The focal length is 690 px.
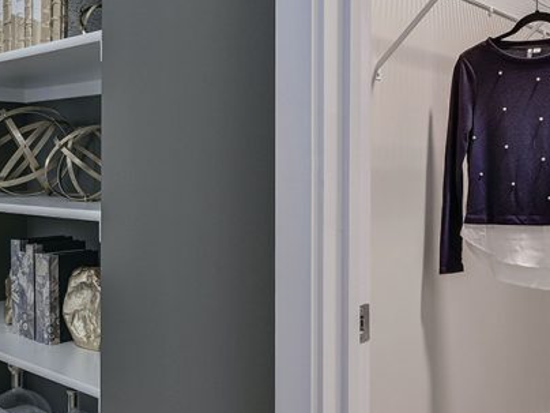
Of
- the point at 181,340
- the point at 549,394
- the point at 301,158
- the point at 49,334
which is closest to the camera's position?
the point at 301,158

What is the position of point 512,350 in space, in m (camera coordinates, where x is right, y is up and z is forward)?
(0.84, -0.51, 2.57)

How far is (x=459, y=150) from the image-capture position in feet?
6.88

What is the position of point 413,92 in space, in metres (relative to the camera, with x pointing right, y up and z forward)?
(0.39, 0.33, 2.03)

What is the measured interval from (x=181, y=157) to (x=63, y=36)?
647 millimetres

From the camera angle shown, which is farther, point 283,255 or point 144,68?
point 144,68

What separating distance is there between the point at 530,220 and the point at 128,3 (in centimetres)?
133

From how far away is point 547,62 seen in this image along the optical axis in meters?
2.06

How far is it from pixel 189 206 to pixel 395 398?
105cm

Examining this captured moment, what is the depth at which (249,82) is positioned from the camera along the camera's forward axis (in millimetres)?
1040

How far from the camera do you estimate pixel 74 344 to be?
169cm

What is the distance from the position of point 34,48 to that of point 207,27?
1.72 feet

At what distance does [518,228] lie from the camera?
2.05 meters

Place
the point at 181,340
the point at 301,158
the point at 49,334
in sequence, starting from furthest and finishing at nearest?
the point at 49,334, the point at 181,340, the point at 301,158

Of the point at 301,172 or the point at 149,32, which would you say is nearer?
the point at 301,172

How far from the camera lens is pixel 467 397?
2268 mm

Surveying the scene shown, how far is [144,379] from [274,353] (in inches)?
12.5

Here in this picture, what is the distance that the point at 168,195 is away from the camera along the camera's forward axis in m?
1.16

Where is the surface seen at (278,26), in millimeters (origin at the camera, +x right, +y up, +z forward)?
(2, 256, 973)

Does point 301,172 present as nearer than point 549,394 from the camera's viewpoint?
Yes

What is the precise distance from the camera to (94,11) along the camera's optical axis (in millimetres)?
1545

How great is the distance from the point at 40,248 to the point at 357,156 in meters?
1.09

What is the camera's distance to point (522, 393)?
8.68ft
